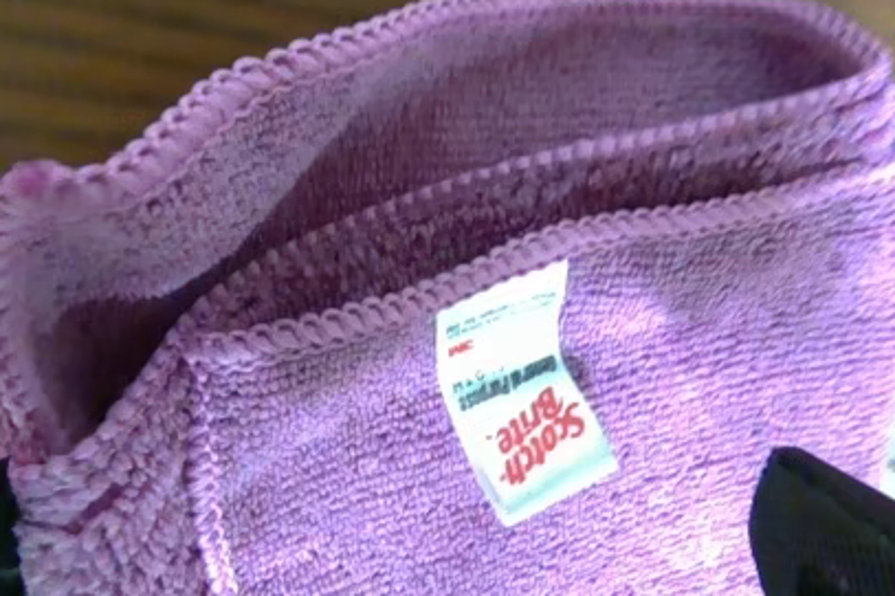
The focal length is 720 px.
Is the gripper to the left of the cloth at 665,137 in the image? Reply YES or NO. YES
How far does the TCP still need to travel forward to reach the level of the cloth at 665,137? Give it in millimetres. 32 mm
